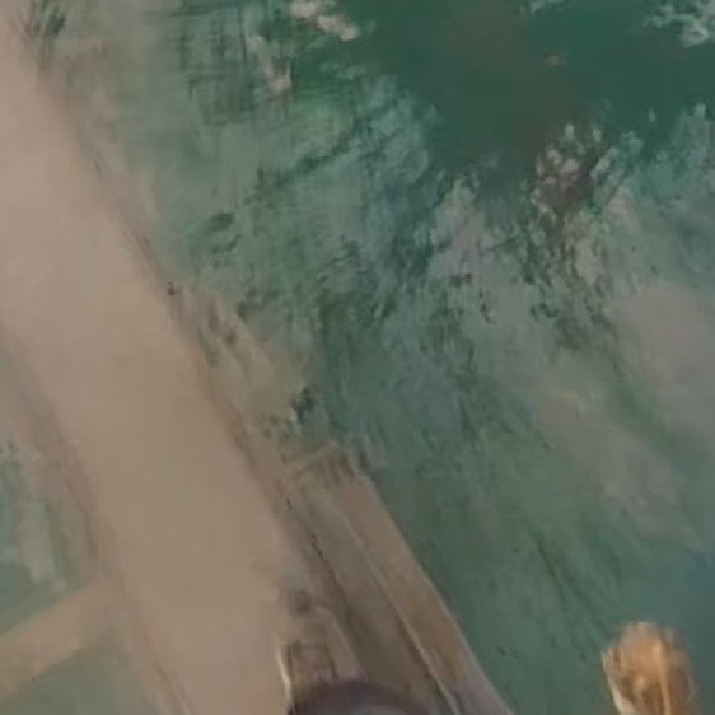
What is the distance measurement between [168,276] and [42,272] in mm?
219

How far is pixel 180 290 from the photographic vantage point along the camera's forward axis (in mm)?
1630

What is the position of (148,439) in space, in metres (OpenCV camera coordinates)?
(-0.330, 0.127, 1.521)

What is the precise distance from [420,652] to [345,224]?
70.9cm

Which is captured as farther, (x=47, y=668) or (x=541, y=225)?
(x=541, y=225)

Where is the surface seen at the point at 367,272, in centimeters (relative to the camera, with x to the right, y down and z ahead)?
(1.4, -14.7, 166.9)

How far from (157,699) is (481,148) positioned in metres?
1.06

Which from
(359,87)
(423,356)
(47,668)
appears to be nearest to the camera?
(47,668)

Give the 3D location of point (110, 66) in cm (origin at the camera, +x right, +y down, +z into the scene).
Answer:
(-45.9, -54.0, 174.1)

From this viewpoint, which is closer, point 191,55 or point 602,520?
point 602,520

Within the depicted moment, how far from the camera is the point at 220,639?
1439mm

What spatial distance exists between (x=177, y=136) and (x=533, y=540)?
921 millimetres

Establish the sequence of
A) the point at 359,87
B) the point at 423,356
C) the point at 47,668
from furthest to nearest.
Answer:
the point at 359,87, the point at 423,356, the point at 47,668

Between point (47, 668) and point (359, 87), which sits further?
point (359, 87)

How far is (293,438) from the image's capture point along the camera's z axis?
61.27 inches

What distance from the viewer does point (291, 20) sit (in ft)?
6.12

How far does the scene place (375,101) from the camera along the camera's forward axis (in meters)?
1.78

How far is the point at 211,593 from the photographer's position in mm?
1456

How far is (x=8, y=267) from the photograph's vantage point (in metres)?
1.63

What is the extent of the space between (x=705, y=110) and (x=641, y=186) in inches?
8.13

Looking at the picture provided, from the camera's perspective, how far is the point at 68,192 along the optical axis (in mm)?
1674

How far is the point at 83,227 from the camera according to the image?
165.9 centimetres

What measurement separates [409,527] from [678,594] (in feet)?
1.38
